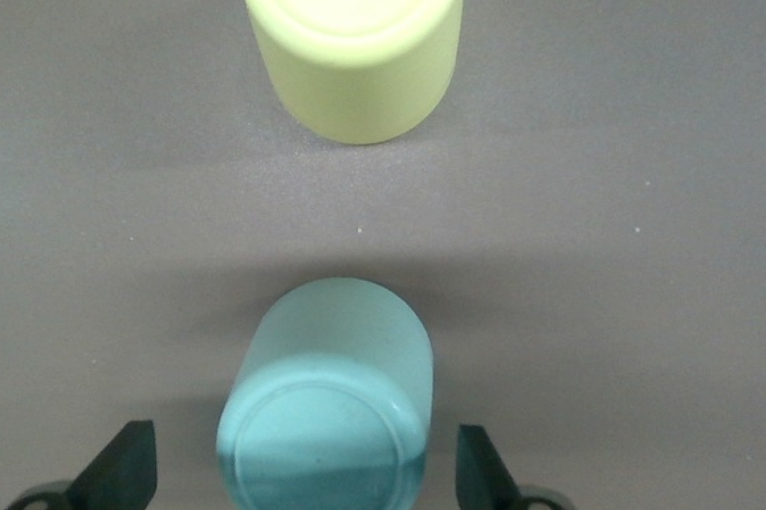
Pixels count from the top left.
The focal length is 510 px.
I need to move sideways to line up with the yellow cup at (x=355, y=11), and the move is 1.3 centimetres right.
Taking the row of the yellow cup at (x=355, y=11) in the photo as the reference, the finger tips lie below it.
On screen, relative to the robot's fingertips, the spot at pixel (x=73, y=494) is lower.
